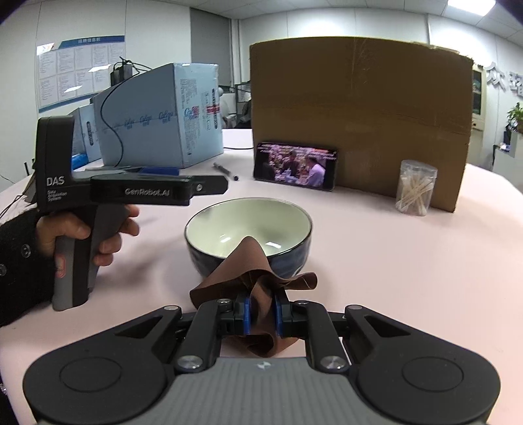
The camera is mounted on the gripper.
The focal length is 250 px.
> Which way does the large cardboard box at pixel 385,102 travel if it's shoved outward, away from the photo's middle, right or left?
Right.
> Which image half, right or left, should the arm drop a lid in so it is on the other side from the part of the large cardboard box at pixel 385,102?
Left.
